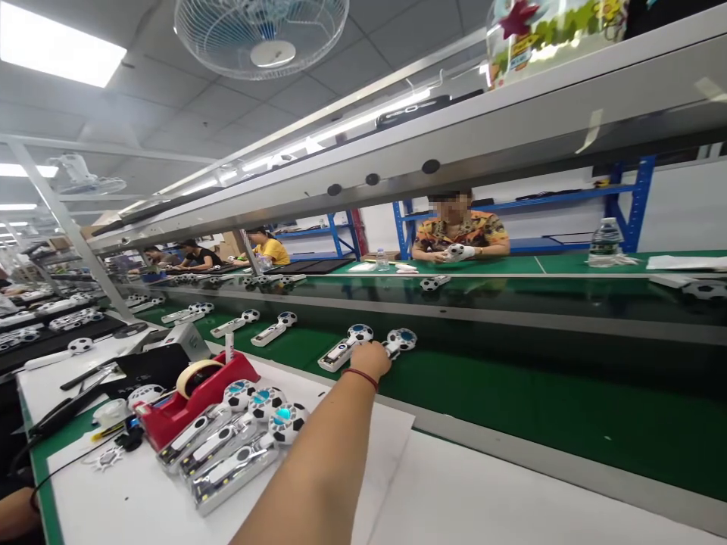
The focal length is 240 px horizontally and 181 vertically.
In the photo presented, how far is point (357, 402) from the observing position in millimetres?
295

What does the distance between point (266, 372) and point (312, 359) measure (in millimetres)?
112

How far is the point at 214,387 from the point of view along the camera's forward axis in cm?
40.3

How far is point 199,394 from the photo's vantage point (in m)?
0.384

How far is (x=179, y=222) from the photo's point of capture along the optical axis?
0.488m

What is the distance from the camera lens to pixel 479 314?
0.745 m

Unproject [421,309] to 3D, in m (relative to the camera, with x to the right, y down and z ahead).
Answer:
(0.177, 0.155, 0.789)

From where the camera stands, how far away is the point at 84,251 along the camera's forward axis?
2.975ft

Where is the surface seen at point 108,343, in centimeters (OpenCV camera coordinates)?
(-98.5, 36.6, 77.3)

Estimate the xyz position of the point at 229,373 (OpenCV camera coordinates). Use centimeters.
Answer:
(-26.4, 26.7, 43.4)

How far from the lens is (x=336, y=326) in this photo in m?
0.778

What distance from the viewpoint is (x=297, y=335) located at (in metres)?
0.718

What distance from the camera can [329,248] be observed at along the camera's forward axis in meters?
5.203
